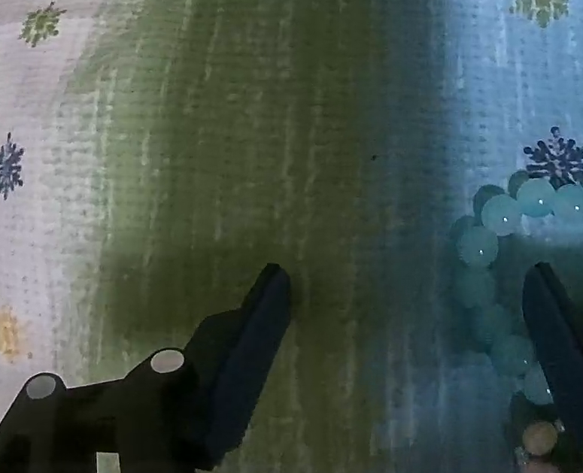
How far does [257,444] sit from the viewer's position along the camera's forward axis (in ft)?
0.394

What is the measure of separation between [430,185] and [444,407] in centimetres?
6.2

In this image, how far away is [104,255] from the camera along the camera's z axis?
0.136 m

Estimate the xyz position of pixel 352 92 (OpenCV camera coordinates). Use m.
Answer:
(0.017, -0.043, 0.132)

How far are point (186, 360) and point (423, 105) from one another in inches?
3.76

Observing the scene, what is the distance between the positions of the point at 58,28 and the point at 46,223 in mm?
76

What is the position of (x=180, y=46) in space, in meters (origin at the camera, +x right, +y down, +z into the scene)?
(-0.040, -0.061, 0.143)

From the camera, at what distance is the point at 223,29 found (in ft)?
0.466

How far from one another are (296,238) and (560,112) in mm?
88

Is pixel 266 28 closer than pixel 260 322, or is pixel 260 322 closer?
pixel 260 322

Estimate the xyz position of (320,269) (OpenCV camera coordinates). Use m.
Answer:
(0.008, 0.009, 0.126)

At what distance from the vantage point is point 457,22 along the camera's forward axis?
129mm

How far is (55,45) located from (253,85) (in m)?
0.088

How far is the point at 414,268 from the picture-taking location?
0.122 meters

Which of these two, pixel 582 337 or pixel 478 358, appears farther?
pixel 478 358

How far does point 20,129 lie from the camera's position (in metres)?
0.149

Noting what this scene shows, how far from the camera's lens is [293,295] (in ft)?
0.413

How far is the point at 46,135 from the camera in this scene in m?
0.146

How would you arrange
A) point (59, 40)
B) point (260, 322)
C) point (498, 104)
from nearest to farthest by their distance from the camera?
1. point (260, 322)
2. point (498, 104)
3. point (59, 40)

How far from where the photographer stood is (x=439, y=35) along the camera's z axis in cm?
12.9

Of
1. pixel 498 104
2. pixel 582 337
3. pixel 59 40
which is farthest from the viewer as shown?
pixel 59 40

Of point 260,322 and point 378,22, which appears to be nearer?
point 260,322

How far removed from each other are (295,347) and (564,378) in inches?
2.73
